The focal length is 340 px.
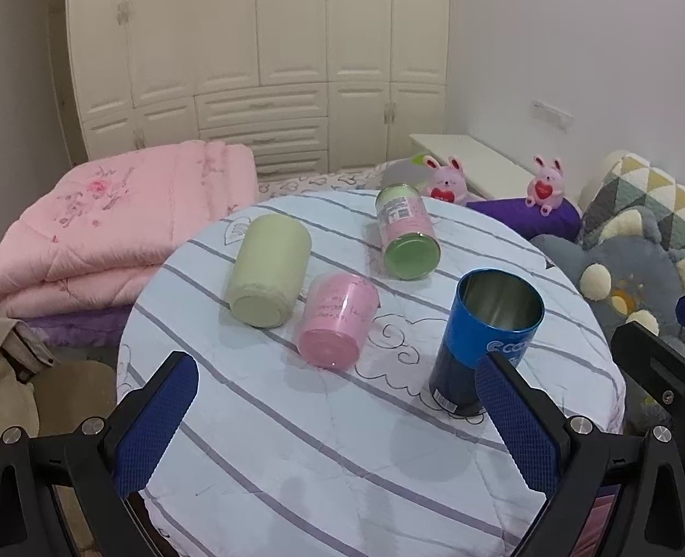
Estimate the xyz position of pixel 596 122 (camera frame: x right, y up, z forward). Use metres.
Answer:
(0.969, 0.564, 0.894)

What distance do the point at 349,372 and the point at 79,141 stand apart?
148.39 inches

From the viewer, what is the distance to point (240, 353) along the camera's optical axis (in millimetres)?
305

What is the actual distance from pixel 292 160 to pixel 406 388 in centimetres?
197.1

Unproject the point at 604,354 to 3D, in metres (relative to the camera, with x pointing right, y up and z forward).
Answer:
(0.297, -0.091, 0.289)

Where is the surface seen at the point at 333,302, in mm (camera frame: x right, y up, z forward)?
(-7, -20, 285)

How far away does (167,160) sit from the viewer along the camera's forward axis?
1183 millimetres

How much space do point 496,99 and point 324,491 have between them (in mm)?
1853

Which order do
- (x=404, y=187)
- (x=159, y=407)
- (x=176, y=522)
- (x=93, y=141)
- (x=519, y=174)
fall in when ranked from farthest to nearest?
(x=93, y=141), (x=519, y=174), (x=404, y=187), (x=176, y=522), (x=159, y=407)

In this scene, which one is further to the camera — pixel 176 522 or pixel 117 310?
pixel 117 310

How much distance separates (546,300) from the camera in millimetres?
359

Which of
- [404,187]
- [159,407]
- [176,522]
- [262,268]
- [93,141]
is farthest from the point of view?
[93,141]

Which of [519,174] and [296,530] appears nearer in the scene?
[296,530]

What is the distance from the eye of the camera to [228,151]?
140.7 cm

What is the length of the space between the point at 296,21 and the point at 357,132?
0.816 metres

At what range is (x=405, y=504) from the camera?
19.7cm

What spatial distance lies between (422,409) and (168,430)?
223 millimetres

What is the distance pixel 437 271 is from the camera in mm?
404

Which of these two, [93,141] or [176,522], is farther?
[93,141]

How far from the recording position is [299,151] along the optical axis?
6.554 ft

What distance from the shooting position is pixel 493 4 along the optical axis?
1183mm

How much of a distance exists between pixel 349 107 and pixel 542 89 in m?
1.175

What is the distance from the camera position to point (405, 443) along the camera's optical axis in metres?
0.237
